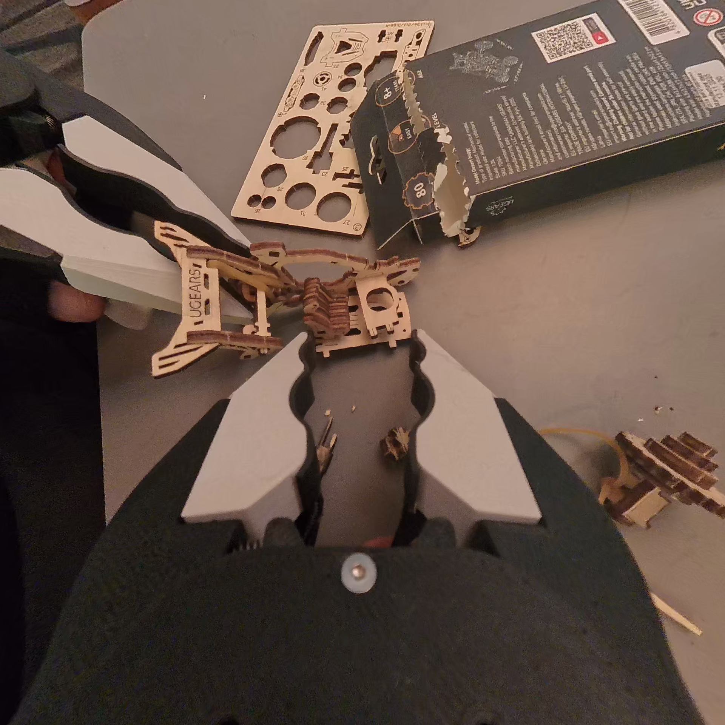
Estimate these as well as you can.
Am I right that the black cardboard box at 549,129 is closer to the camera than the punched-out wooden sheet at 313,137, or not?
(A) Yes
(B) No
(A) Yes
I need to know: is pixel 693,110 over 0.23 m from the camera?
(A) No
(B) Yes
(A) No
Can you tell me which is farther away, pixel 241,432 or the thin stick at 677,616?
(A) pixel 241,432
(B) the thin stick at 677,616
(B) the thin stick at 677,616
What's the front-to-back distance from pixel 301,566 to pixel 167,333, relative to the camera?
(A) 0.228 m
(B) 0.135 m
(B) 0.135 m
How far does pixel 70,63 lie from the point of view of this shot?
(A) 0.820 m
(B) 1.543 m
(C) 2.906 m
(B) 1.543 m
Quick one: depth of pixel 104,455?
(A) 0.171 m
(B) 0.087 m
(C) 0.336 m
(A) 0.171 m
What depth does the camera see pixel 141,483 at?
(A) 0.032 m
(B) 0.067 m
(B) 0.067 m
